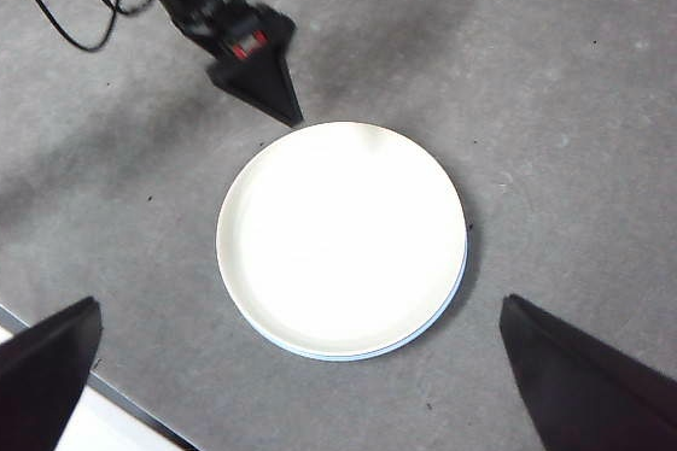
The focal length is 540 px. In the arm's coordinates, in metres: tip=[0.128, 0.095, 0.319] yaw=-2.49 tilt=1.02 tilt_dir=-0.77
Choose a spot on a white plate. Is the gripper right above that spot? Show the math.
White plate: pixel (339, 234)
Spot straight below the gripper: below the picture
Error right in the picture ≈ -0.033 m
Error up in the picture ≈ 0.190 m
Picture right, in the arm's axes = (cos(yaw), sin(yaw)) = (cos(-2.49), sin(-2.49)) = (-0.795, -0.606)
Picture up, in the arm's axes = (-sin(yaw), cos(yaw)) = (0.606, -0.795)
Move = error right * picture right + error up * picture up = -0.033 * (-0.795, -0.606) + 0.190 * (0.606, -0.795) = (0.141, -0.131) m
New position = tip + move = (0.128, 0.095) + (0.141, -0.131) = (0.269, -0.036) m
Length of the move = sqrt(0.141^2 + (-0.131)^2) = 0.192 m
Lined up (within 0.02 m)? 0.192 >= 0.02, so no
